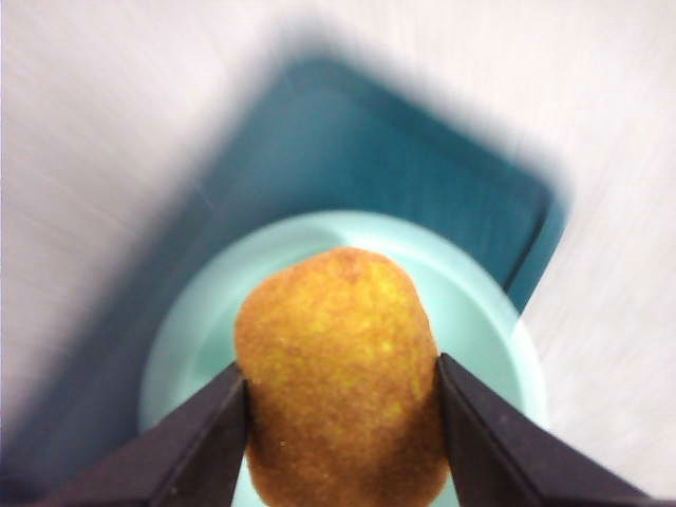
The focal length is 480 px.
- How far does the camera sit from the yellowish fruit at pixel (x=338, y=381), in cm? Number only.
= 10.5
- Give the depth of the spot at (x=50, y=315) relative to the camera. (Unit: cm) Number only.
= 21.2
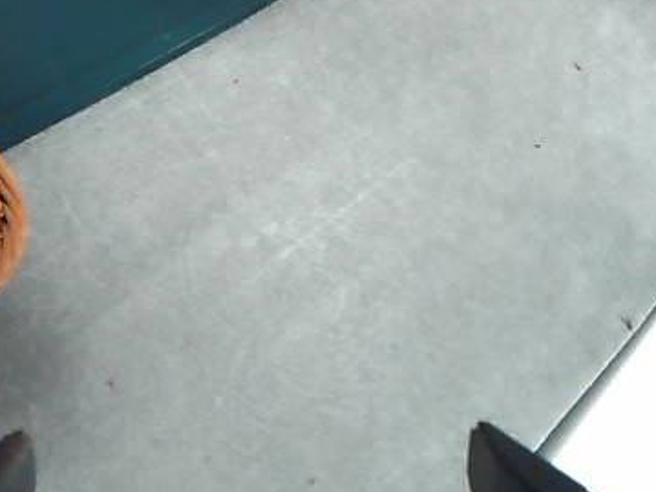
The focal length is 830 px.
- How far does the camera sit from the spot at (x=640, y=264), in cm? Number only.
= 47.9
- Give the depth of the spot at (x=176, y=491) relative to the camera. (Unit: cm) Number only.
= 31.6
